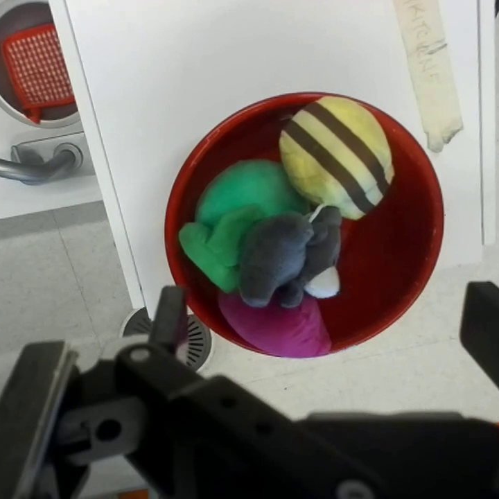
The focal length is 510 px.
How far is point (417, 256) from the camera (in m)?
0.30
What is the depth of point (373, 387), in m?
1.34
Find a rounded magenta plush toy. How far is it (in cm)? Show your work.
Pixel: (281, 328)
Edges: (229, 324), (325, 326)
Size in the image = sqrt((325 - 229)**2 + (326 - 324)**2) = 96 px
True size ~ 5.6 cm
Depth = focal length * true size / size in the image = 510 * 5.6 / 96 = 29.8 cm
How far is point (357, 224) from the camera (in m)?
0.34
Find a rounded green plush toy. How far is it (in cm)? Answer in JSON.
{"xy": [247, 190], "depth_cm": 28.2}
